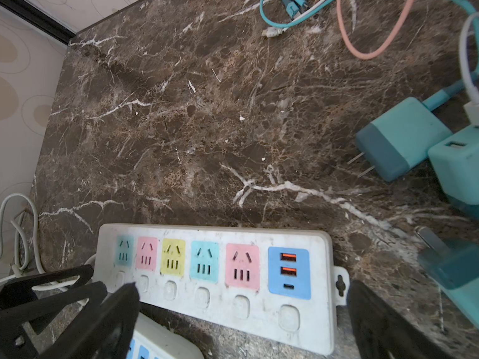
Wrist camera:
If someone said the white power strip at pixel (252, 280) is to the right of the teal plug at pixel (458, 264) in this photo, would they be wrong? Yes
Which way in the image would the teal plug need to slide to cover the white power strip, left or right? Left
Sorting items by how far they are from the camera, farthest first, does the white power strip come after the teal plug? No
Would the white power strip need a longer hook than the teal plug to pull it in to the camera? Yes
